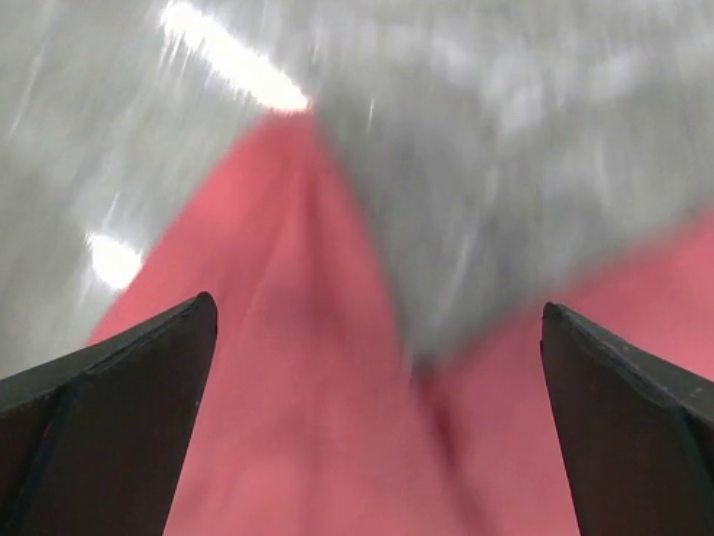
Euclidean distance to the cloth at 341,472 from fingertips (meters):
0.124
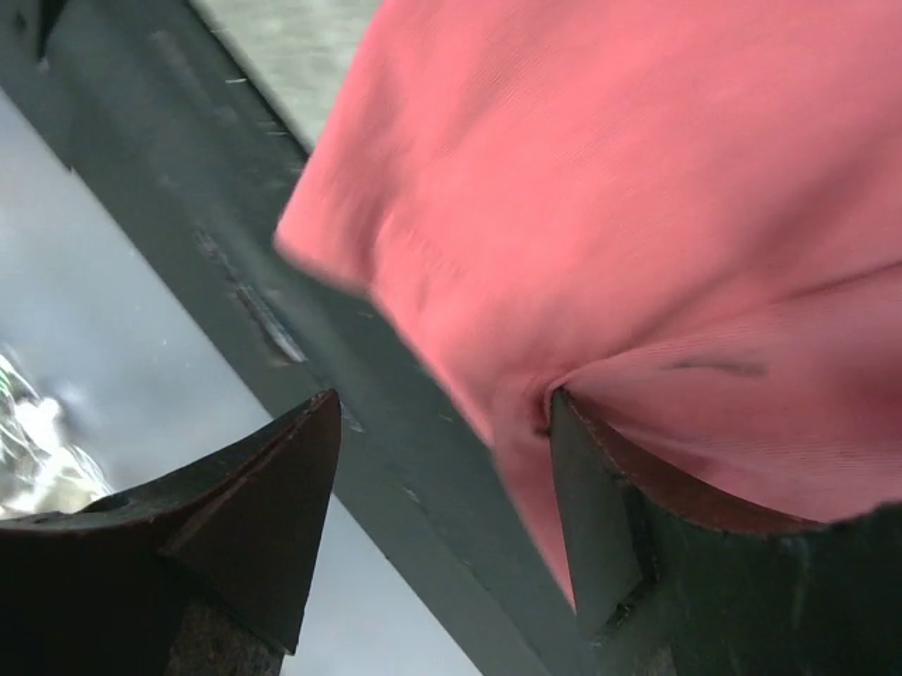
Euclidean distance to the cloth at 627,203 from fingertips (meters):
0.070
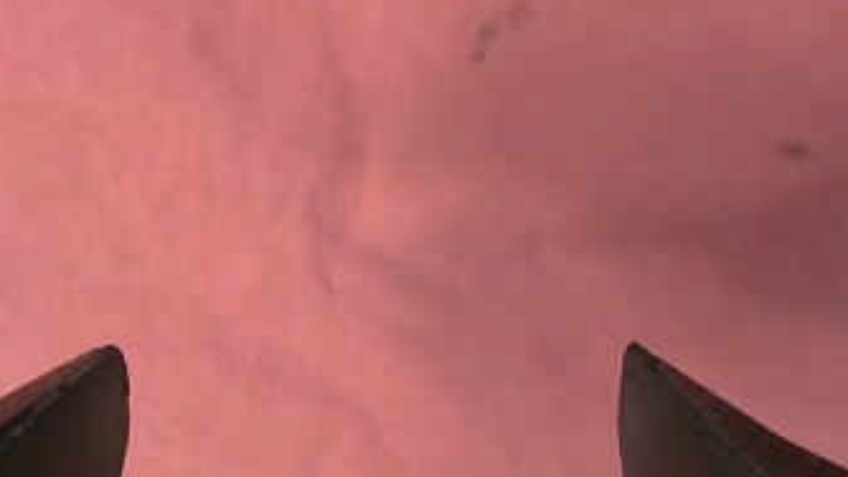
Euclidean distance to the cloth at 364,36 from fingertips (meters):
0.069
